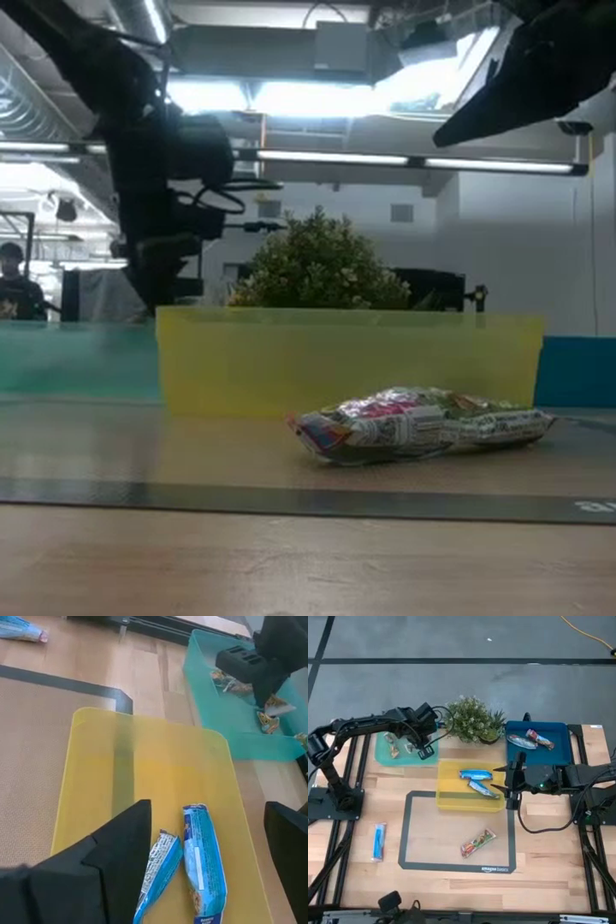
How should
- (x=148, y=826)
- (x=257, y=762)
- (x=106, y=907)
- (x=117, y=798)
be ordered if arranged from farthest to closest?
(x=257, y=762) > (x=117, y=798) > (x=148, y=826) > (x=106, y=907)

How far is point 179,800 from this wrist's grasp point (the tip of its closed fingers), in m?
0.252

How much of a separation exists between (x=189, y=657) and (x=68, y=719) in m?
0.265

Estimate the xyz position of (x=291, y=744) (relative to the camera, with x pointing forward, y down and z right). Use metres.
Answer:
(0.416, -0.040, 0.219)

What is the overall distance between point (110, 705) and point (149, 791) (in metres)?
0.156

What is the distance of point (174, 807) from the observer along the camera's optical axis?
351 millimetres

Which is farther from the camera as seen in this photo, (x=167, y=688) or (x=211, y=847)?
(x=167, y=688)

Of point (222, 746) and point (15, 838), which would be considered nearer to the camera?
point (15, 838)

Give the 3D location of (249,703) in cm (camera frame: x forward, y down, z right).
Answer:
(53.6, -13.4, 19.3)

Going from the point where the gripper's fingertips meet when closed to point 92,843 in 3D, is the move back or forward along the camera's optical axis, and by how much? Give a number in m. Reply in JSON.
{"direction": "back", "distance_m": 0.037}

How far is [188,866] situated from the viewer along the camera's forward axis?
0.289 m

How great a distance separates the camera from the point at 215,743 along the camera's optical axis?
1.166 feet

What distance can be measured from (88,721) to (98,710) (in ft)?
0.061

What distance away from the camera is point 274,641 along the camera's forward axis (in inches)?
12.68

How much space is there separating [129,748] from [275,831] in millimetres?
290

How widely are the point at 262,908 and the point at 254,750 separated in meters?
0.245

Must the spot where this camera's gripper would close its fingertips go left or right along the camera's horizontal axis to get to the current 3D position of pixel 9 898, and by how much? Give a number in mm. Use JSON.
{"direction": "left", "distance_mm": 39}

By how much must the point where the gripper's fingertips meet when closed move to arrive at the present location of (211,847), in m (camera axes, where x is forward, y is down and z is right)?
(0.190, 0.068, 0.042)

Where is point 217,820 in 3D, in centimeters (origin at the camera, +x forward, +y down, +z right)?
(33.2, 6.2, 7.9)

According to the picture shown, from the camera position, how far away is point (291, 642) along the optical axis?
12.19 inches

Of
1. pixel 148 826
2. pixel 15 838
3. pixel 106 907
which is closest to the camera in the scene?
pixel 106 907

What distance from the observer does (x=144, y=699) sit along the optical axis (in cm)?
45.5

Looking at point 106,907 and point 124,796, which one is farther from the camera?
point 124,796

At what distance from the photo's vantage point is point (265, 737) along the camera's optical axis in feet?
1.275

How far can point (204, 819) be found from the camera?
12.58 inches

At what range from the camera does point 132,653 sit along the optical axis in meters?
0.518

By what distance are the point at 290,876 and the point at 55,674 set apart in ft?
1.431
